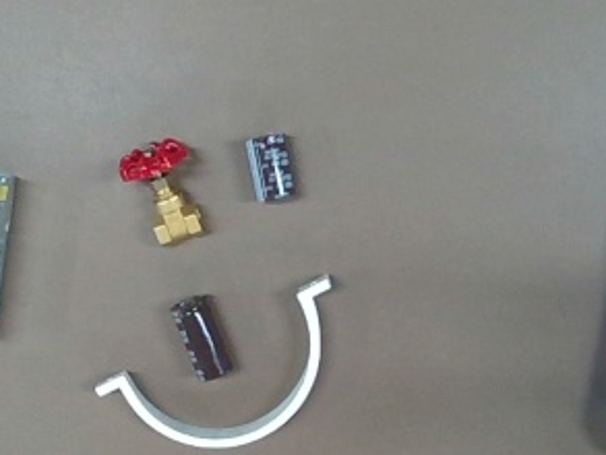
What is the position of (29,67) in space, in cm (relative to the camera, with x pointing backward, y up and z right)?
(-60.3, 12.0, -20.6)

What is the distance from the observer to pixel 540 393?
2.093 ft

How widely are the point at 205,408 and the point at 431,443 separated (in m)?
0.183

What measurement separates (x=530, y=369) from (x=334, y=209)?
0.654 ft

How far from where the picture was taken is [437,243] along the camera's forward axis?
62.5 cm

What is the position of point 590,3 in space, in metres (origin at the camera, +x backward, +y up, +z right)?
(-0.613, 0.161, 0.207)

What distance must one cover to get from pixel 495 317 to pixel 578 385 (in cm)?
8.7

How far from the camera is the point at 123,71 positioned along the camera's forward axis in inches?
23.85

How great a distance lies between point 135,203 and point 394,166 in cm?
19.9

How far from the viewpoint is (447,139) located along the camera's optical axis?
2.029ft

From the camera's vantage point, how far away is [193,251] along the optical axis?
2.030ft

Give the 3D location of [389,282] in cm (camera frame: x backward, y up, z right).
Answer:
(-62.6, -4.3, 6.6)

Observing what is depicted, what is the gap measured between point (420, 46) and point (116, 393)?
355mm

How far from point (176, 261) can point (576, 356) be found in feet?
1.051

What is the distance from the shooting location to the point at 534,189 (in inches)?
24.55

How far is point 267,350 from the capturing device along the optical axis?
2.058 ft

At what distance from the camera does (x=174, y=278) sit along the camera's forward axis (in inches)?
24.42

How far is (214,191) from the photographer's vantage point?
2.019ft
